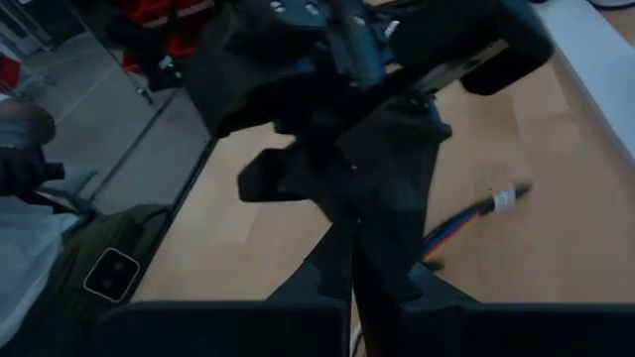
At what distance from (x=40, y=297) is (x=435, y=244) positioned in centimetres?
85.4

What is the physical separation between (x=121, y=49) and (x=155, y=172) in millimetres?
1448

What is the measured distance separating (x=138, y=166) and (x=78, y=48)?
4024mm

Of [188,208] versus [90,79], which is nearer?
[188,208]

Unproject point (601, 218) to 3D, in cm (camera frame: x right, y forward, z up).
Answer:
(19.8, 22.4, -2.7)

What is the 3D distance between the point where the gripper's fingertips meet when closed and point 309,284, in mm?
46

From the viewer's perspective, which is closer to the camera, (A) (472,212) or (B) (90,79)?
(A) (472,212)

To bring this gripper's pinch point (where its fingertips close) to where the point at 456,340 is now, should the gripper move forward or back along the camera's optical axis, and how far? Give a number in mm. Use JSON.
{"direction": "back", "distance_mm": 70}

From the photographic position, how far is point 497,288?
0.720 feet

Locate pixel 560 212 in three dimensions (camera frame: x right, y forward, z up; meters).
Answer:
(0.179, 0.236, -0.025)

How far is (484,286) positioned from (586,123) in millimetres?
176

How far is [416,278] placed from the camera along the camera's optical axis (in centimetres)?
6.8

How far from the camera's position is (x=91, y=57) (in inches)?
162.84

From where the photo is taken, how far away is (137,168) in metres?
2.02

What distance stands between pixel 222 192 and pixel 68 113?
3.77 meters

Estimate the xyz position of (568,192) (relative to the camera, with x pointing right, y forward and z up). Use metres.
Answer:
(0.190, 0.244, -0.010)

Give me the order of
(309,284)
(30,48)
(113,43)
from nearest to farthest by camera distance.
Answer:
1. (309,284)
2. (113,43)
3. (30,48)

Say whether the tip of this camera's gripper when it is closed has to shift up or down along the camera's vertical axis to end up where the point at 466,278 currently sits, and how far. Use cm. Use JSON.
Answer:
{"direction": "down", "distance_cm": 5.2}

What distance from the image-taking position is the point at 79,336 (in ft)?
2.38

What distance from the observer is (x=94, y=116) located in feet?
9.56

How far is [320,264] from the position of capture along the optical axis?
0.244 feet

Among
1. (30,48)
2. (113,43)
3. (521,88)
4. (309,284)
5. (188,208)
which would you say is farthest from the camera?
(30,48)

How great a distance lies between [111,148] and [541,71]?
2672 millimetres

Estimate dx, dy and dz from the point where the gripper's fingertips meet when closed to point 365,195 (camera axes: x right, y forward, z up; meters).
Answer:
(0.011, 0.036, 0.011)

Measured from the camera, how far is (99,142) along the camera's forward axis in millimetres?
2491

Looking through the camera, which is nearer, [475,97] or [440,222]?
[440,222]

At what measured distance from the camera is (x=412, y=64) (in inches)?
4.91
